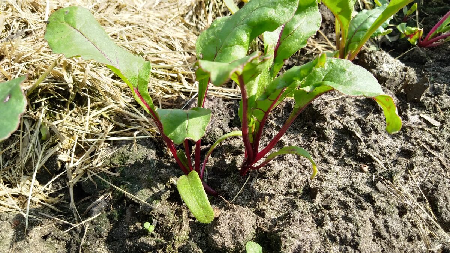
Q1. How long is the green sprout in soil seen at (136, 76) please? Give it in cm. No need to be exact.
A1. Roughly 13 cm.

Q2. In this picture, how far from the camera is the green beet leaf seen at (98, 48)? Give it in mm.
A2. Roughly 203 mm.

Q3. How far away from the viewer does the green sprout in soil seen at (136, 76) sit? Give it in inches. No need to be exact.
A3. Roughly 8 in.

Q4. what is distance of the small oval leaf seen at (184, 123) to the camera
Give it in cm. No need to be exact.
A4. Roughly 19 cm.

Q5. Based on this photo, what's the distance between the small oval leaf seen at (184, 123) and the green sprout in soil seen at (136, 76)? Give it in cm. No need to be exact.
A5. Roughly 4 cm.

